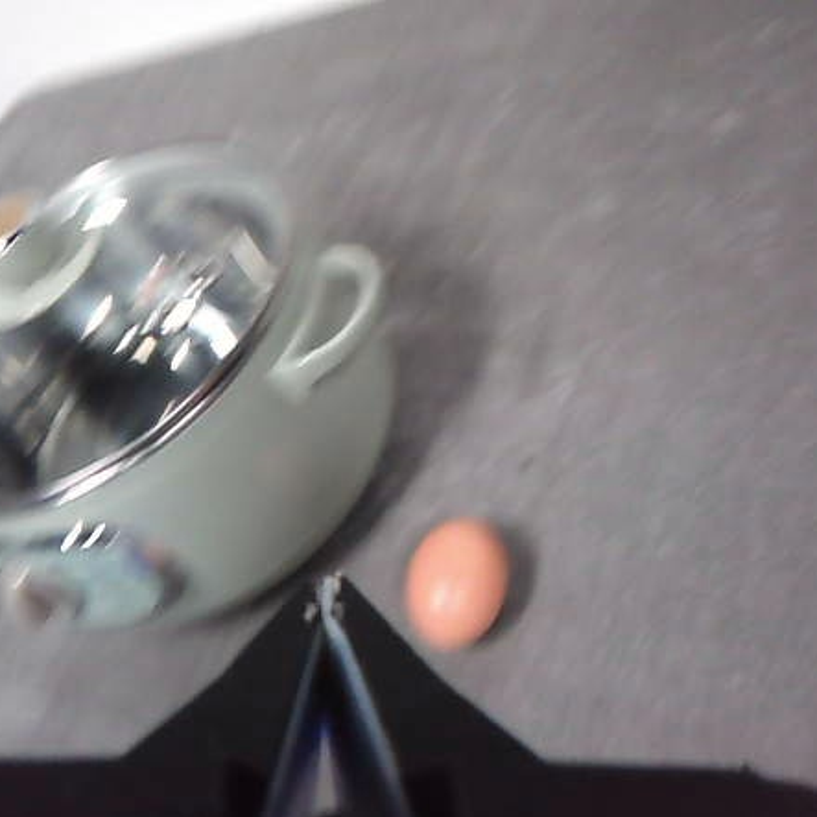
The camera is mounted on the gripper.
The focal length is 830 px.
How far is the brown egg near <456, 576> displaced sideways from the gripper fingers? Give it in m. Right by 0.057 m
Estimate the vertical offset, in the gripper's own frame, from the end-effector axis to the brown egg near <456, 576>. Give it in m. Down by 0.112 m
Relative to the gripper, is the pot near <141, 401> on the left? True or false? True
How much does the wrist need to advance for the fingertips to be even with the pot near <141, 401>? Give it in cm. 39.9 cm
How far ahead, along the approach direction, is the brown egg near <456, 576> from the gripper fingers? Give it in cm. 19.8 cm
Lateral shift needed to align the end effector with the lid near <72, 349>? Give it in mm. Left by 158 mm
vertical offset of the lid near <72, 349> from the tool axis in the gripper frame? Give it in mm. Down by 64 mm
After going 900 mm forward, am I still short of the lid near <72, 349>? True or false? False
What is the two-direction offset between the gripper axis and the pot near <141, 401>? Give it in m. Left by 0.120 m, down by 0.100 m
